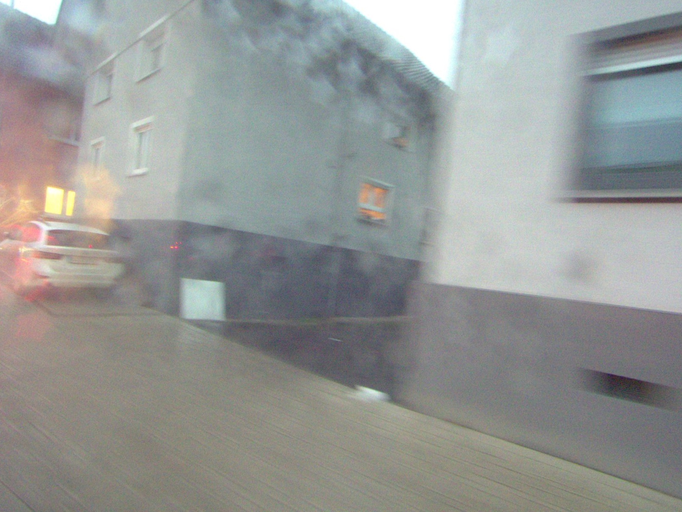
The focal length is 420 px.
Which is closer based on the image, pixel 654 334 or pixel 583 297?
pixel 654 334

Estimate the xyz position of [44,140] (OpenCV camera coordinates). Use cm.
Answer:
(-1235, -464, 1708)

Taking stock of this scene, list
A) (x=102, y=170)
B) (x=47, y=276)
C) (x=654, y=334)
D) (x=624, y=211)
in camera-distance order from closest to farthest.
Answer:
(x=654, y=334)
(x=624, y=211)
(x=47, y=276)
(x=102, y=170)

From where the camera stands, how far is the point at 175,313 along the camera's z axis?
8.20m

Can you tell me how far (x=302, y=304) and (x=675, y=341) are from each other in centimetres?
831

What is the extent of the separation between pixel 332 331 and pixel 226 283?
9.03 ft

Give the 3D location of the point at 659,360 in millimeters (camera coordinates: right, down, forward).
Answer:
(2376, 754, 3239)

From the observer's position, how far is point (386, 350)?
7.81 m

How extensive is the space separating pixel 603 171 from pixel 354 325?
8029 millimetres

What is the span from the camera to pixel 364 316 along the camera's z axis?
41.3ft

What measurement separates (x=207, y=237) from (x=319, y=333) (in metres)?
3.35

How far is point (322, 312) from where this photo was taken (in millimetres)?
11247

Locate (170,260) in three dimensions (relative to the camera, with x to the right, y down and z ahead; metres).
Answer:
(-3.44, 0.10, 8.30)

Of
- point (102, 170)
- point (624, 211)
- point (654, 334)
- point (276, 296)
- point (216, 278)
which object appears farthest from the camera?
point (102, 170)

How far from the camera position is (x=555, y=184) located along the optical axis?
383cm

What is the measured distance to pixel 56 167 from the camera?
17.5m

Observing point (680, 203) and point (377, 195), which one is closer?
point (680, 203)

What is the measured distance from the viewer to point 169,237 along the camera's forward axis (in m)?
8.33

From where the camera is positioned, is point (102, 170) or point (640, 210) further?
point (102, 170)

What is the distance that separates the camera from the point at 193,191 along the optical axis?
8.60 metres

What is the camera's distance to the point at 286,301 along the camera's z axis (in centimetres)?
1038

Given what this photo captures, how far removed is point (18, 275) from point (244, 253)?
174 inches

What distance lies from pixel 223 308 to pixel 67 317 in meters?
2.88
